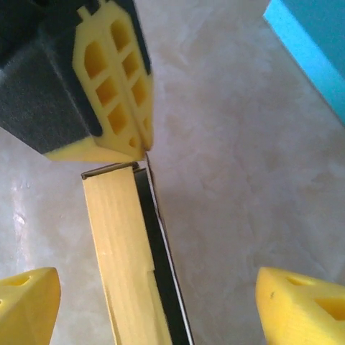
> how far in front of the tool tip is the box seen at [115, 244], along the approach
1.7 in.
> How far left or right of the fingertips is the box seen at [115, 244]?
Left by 0.8 in.
